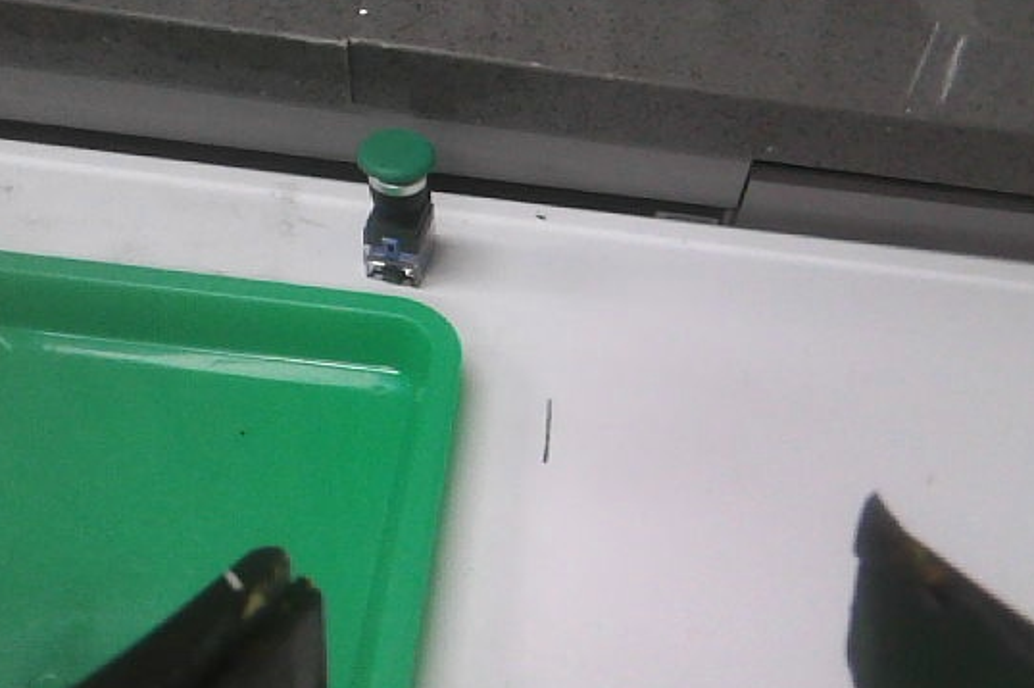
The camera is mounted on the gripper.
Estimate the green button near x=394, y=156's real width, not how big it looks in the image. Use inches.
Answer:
About 1.5 inches.
